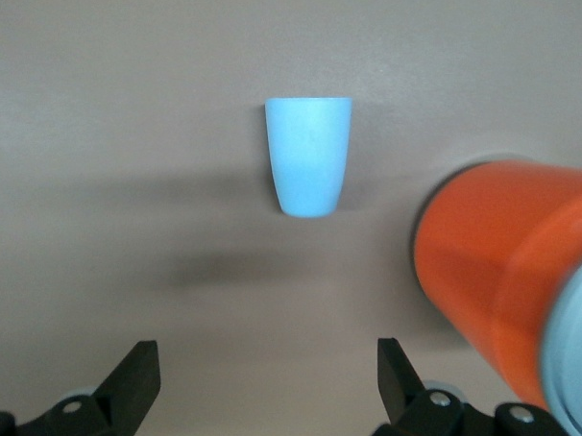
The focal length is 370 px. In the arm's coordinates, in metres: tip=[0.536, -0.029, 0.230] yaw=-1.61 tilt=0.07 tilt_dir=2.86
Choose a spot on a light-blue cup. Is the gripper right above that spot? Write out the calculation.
Light-blue cup: pixel (308, 128)
Where the gripper would land: (284, 227)
Error right in the picture ≈ 0.023 m
Error up in the picture ≈ 0.099 m
Picture right, in the arm's axes = (cos(yaw), sin(yaw)) = (cos(-1.61), sin(-1.61)) = (-0.039, -0.999)
Picture up, in the arm's axes = (-sin(yaw), cos(yaw)) = (0.999, -0.039)
Move = error right · picture right + error up · picture up = 0.023 · (-0.039, -0.999) + 0.099 · (0.999, -0.039) = (0.098, -0.027) m
New position = tip + move = (0.536, -0.029) + (0.098, -0.027) = (0.634, -0.056) m
Distance to move = √(0.098² + (-0.027)²) = 0.102 m
Lined up (within 0.02 m)? 0.102 ≥ 0.02, so no
